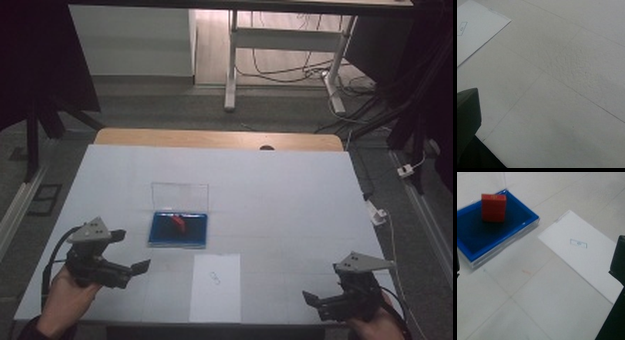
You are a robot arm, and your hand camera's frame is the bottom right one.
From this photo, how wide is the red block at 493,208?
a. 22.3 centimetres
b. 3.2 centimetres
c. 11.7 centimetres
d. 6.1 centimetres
b
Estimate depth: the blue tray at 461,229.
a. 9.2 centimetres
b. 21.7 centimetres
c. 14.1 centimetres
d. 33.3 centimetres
b
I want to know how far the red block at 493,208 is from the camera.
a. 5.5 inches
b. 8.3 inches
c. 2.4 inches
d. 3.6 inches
b
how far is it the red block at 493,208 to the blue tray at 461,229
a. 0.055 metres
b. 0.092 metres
a
